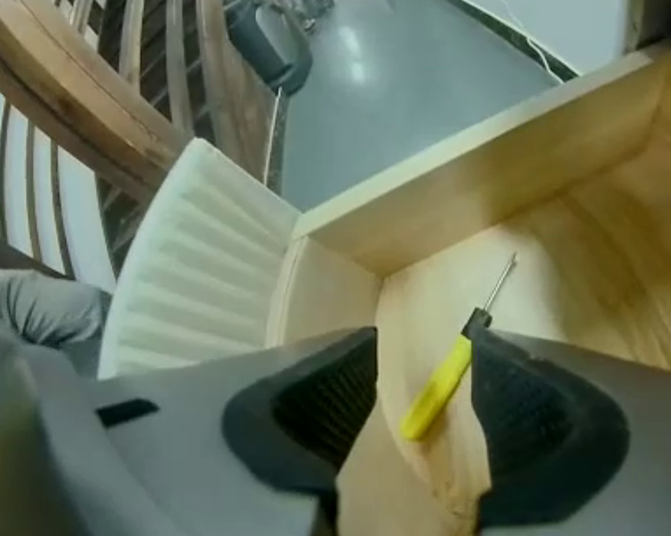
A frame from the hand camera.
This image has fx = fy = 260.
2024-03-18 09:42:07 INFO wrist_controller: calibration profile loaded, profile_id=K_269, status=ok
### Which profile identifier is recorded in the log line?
K_269

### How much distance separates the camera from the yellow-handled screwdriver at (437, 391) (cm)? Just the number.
16.6

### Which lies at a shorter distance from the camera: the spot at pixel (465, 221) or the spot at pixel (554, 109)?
spot at pixel (554, 109)

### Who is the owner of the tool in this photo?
The photo does not show who owns it, so I cannot tell.

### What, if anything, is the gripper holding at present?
Nothing appears to be held.

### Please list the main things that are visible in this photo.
Screwdriver, wooden drawer, white ridged panel, curved wooden slats, grey floor, gripper jaws.

